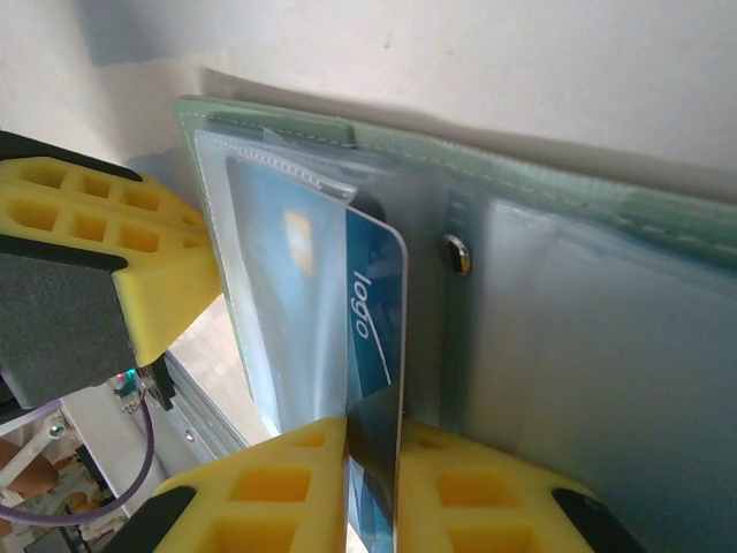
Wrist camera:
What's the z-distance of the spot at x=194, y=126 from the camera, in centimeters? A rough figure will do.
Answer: 11 centimeters
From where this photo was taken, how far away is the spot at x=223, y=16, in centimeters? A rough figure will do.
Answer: 9 centimeters
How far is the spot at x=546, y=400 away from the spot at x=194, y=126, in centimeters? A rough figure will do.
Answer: 10 centimeters
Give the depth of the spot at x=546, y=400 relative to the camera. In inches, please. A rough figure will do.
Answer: 3 inches
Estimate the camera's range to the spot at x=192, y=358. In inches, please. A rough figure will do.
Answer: 10 inches
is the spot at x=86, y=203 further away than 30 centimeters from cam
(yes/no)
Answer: No
